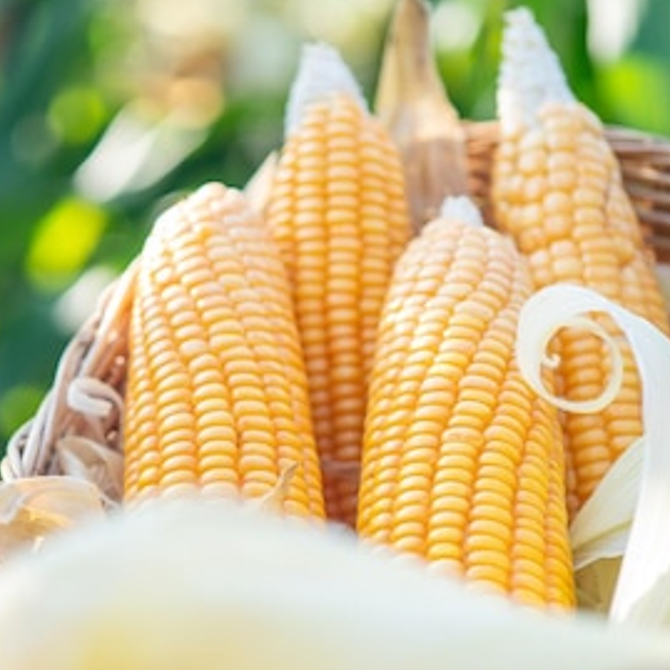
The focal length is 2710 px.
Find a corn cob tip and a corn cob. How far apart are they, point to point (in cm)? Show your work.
Corn cob tip: pixel (529, 73), depth ≈ 90.2 cm
Corn cob: pixel (571, 240), depth ≈ 87.1 cm
Gap across the image ≈ 5.8 cm
Depth gap = 90.2 − 87.1 = 3.1 cm
Distance = √(gap across the image² + depth gap²) = √(5.8² + 3.1²) = 6.6 cm
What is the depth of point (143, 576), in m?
0.608
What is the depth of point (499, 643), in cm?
61.0
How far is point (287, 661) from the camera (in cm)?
60.7
